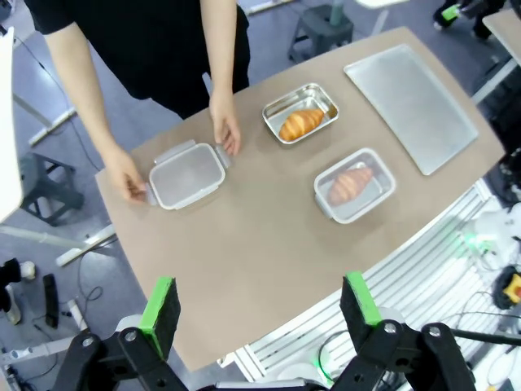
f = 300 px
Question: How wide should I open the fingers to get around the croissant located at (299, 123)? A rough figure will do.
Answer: 64 millimeters

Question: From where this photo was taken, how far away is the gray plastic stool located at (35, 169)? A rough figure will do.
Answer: 1269 millimeters

